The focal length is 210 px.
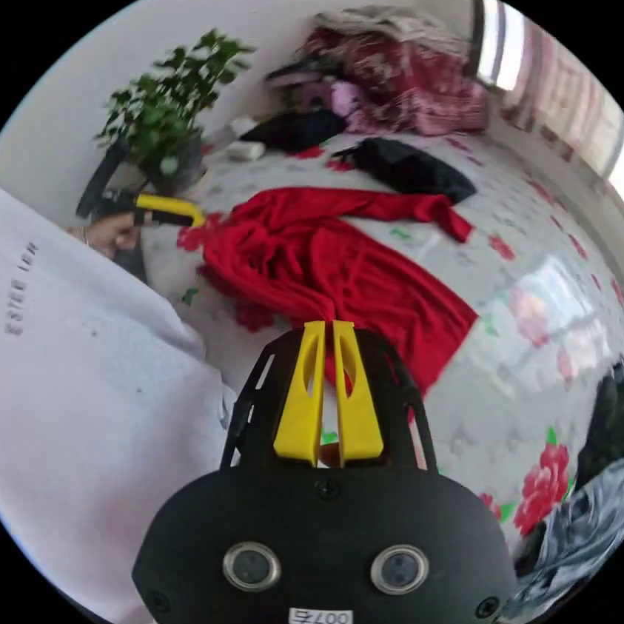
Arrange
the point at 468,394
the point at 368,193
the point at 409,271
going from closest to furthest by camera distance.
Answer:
the point at 468,394 < the point at 409,271 < the point at 368,193

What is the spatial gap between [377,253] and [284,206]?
22.3cm

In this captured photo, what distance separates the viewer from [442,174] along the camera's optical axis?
14.49 inches

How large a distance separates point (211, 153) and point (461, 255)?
950 millimetres

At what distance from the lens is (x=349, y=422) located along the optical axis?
63mm

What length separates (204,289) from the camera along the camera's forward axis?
34.7 cm

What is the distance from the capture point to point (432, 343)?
27.5cm

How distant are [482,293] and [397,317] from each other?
20.7 centimetres

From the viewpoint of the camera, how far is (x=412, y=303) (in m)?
0.308

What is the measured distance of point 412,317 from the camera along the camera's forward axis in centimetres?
29.6

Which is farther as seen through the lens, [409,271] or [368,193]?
[368,193]

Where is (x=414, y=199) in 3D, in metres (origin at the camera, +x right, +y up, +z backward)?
(0.222, 0.253, -0.390)

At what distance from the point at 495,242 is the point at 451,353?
1.180ft

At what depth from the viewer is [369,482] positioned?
1.60 inches

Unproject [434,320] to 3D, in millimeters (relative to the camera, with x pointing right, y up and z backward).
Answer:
(191, -11, -290)

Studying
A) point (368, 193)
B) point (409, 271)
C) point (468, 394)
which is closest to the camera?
point (468, 394)

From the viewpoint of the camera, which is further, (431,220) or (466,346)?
(431,220)

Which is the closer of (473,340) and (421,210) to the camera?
(473,340)

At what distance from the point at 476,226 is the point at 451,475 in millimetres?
540

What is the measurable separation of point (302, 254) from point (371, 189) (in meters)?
0.283

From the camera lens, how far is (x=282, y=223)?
0.389m

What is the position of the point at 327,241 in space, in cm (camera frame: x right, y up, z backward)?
(2.7, 12.6, -36.0)

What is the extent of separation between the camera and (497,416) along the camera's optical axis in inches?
8.67
